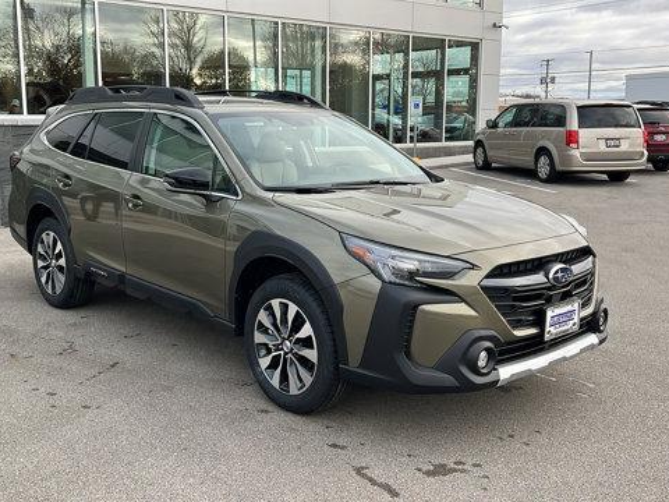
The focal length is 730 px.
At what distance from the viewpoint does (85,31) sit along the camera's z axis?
1389 centimetres

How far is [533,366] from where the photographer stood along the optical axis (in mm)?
3590

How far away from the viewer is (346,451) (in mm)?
3559

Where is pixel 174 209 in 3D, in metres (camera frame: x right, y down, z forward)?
(-1.00, -0.26, 4.53)

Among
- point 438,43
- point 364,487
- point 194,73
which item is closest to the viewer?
point 364,487

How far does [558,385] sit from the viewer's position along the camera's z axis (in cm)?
440

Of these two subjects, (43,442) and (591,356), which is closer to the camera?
(43,442)

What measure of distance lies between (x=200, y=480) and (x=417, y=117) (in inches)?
687

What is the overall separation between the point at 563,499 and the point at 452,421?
86 centimetres

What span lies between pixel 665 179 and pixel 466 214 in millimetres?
13966

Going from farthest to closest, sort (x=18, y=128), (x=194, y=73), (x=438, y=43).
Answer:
(x=438, y=43) > (x=194, y=73) > (x=18, y=128)

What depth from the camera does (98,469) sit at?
3324mm

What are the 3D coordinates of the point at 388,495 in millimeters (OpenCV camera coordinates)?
(230, 1053, 3152)

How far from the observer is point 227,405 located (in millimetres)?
4072

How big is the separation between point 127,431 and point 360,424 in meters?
1.21

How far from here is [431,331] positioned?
3.38 metres

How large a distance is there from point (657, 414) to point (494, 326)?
1249mm

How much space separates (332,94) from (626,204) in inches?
341

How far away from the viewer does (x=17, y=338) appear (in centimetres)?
519

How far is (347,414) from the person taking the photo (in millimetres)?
3974

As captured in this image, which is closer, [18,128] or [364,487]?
[364,487]

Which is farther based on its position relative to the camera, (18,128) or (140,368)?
(18,128)

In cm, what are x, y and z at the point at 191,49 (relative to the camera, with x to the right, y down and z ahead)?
(-308, -434, 1565)
